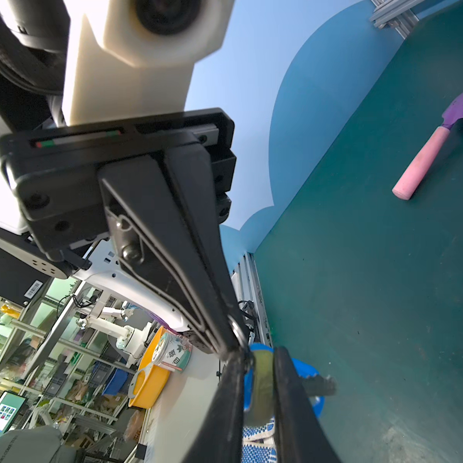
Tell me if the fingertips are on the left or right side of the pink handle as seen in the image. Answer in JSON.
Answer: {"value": "left"}
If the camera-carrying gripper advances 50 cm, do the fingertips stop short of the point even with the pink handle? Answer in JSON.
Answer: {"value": false}
